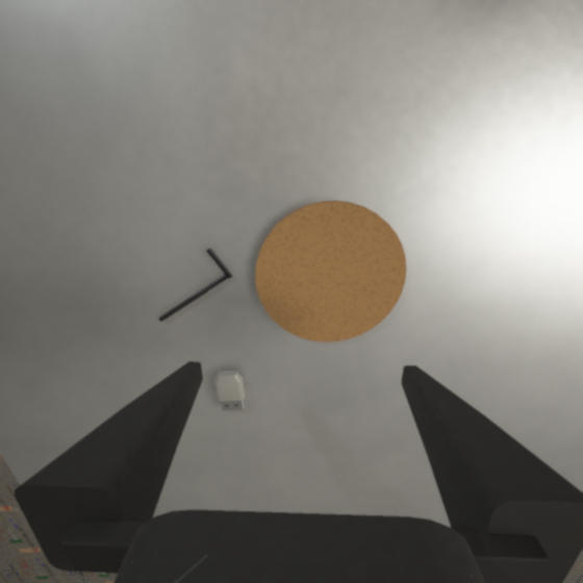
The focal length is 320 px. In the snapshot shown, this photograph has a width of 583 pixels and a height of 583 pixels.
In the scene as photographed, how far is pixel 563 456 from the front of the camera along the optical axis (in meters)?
0.259

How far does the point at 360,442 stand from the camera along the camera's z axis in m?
0.251

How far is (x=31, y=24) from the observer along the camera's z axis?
0.460 feet

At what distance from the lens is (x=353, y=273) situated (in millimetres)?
186

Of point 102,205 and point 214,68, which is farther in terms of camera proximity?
point 102,205

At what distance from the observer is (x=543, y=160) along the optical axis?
0.165m

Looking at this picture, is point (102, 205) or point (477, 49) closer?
point (477, 49)

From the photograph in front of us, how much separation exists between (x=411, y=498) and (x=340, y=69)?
323 mm

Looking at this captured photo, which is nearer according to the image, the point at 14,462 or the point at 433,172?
the point at 433,172

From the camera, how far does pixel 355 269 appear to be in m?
0.185

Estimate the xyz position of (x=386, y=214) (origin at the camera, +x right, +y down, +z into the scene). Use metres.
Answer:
(0.052, -0.042, 0.176)

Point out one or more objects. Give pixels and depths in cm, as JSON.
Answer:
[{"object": "plug", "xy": [229, 390], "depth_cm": 21.8}, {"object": "coaster", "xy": [330, 271], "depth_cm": 18.6}, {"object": "hex key", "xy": [204, 289], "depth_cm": 19.1}]

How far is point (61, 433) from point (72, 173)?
0.197 metres

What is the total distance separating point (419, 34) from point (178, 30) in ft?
0.351

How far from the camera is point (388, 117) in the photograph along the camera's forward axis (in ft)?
0.513

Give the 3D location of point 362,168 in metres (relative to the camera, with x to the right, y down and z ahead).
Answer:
(0.037, -0.064, 0.166)

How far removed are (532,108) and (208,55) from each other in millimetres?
156

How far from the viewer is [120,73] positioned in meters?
0.148
